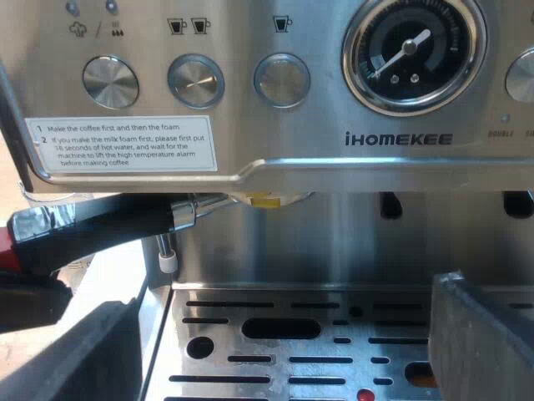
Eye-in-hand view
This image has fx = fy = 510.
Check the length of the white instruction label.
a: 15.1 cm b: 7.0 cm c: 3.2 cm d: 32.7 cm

b

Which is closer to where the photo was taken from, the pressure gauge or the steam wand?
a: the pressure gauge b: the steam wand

a

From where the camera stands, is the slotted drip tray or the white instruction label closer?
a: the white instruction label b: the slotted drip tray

a

